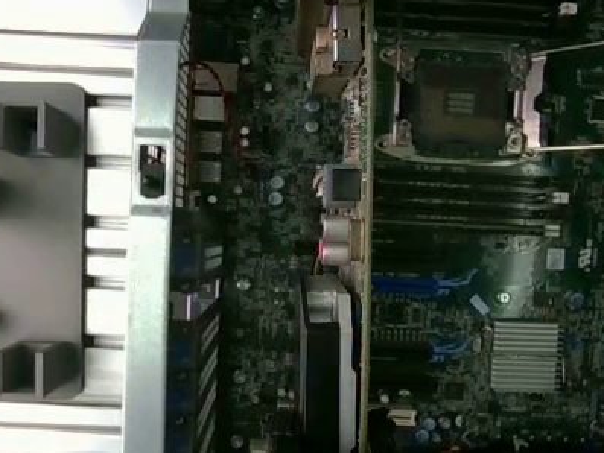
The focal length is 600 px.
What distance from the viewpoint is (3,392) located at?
35.0cm

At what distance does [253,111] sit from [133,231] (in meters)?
0.172

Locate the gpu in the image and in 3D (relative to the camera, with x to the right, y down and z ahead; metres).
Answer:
[329, 382], at (0.006, 0.036, 0.138)

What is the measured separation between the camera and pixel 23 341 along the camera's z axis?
1.261ft

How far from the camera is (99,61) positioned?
0.396m

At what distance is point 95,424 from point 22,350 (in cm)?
7.0

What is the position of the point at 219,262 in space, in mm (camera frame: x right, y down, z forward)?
(-49, 21, 354)

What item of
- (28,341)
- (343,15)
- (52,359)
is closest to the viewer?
(343,15)

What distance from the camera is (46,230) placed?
39.0 cm

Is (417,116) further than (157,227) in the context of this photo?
Yes

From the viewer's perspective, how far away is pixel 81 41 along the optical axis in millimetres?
395

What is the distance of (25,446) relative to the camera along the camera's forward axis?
392mm

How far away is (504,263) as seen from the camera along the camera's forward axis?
1.251 feet

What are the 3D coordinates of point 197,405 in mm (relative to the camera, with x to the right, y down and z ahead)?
(-49, 84, 278)

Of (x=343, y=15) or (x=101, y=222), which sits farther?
(x=101, y=222)

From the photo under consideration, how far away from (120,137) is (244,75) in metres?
0.092

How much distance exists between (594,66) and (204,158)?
0.832ft

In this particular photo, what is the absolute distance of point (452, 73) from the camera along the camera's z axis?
37.9 centimetres
